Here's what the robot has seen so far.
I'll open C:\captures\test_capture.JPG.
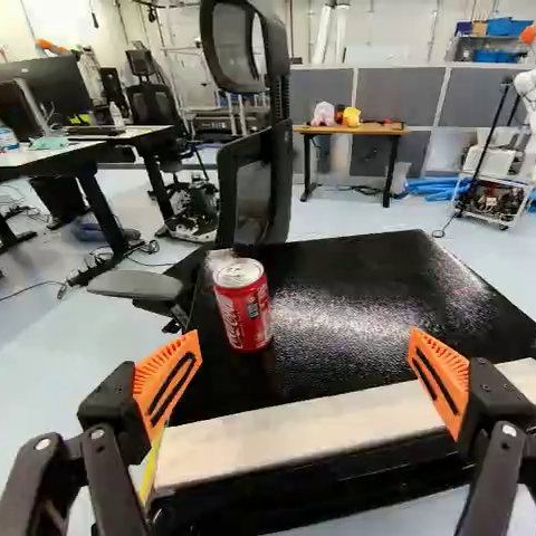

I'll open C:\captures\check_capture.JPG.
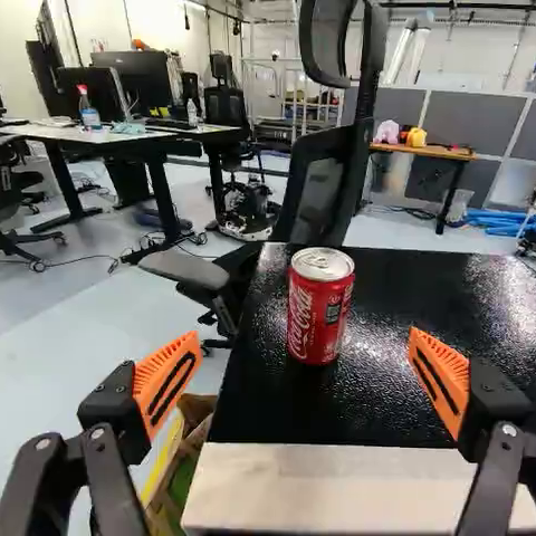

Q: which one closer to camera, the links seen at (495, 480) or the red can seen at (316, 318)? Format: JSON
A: {"result": "links"}
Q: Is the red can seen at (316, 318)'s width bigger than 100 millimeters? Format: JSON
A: {"result": false}
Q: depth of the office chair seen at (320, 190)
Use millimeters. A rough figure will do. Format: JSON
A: {"result_mm": 622}
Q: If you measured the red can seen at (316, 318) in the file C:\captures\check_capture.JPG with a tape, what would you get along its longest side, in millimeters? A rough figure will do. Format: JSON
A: {"result_mm": 116}
